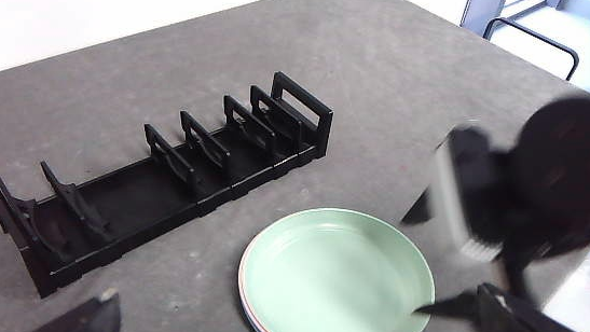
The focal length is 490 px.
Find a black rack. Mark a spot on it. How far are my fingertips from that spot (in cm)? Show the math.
Where the fingertips would meet: pixel (303, 301), depth ≈ 12.3 cm
Black rack: pixel (162, 179), depth ≈ 63.5 cm
Ahead = object depth - fingertip depth = 63.5 - 12.3 = 51.2 cm
Right of the fingertips ≈ -17.9 cm
Down from the fingertips ≈ -3.5 cm
Distance = √(ahead² + right² + down²) = √(51.2² + (-17.9)² + (-3.5)²) = 54.4 cm
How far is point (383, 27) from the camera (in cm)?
103.9
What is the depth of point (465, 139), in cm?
34.3
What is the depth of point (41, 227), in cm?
54.4
